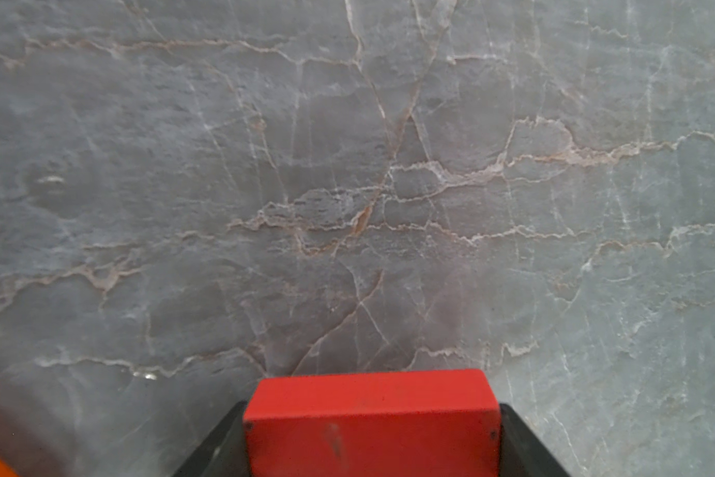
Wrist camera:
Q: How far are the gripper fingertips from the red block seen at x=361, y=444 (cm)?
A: The red block seen at x=361, y=444 lies roughly 1.6 centimeters from the fingertips.
